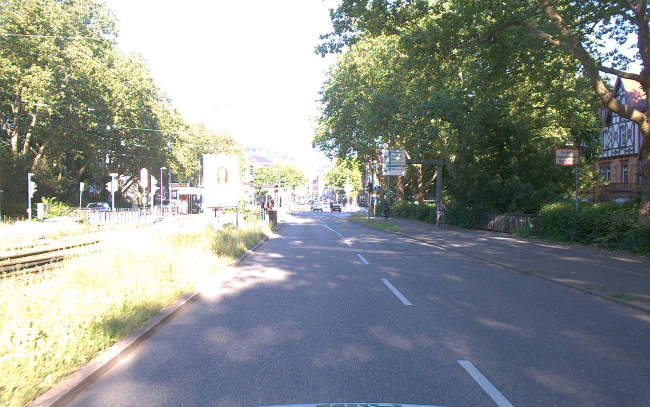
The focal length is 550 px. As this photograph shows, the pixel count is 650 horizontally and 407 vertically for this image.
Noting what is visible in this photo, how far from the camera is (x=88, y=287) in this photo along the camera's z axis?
26.9 feet

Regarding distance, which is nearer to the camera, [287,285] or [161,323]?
[161,323]

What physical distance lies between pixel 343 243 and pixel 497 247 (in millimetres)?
5813

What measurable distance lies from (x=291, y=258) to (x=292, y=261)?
0.59m

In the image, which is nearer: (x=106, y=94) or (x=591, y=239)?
(x=591, y=239)

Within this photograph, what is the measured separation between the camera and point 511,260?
15427 mm

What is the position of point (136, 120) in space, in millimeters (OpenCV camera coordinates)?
(-17883, -7017, 50550)

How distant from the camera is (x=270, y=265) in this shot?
1389cm

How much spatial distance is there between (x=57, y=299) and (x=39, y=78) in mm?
34678

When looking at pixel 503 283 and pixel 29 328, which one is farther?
pixel 503 283

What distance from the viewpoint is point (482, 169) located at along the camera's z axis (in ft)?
98.3

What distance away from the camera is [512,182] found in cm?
2926

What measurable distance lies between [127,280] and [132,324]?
2.59 metres

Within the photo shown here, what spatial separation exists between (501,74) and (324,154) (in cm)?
4082

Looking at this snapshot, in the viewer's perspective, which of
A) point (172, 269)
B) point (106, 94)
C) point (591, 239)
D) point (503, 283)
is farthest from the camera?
point (106, 94)

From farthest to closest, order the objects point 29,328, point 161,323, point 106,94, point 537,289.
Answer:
1. point 106,94
2. point 537,289
3. point 161,323
4. point 29,328

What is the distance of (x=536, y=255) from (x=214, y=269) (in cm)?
1006

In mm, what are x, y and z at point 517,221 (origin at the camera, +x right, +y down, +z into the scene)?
(9012, 965, 26271)

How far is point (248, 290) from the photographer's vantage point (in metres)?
9.83

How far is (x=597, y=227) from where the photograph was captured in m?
19.1

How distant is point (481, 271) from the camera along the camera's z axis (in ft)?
43.6

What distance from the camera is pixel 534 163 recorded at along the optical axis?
31.3m

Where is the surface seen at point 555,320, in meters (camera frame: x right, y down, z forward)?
(3.12, 1.59, 7.59)
